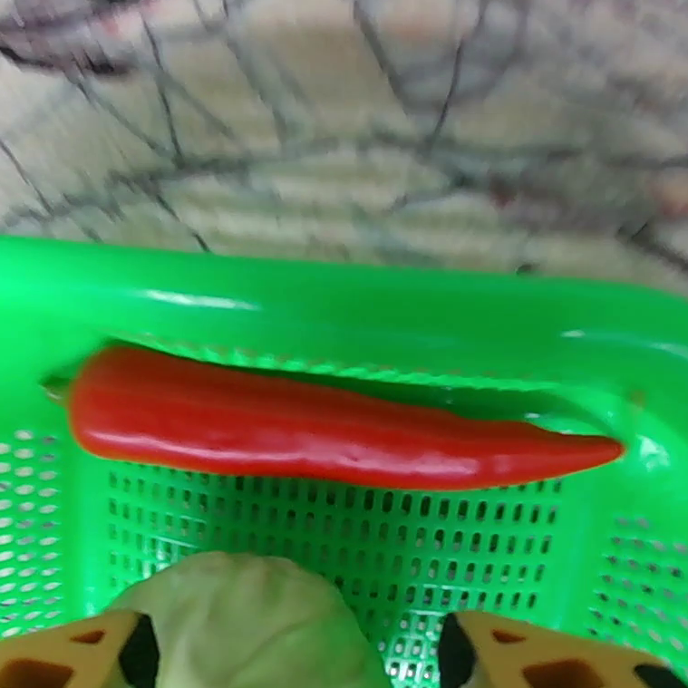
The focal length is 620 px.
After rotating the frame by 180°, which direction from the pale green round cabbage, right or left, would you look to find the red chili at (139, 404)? Right.
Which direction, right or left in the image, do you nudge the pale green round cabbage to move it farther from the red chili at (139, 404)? Right.
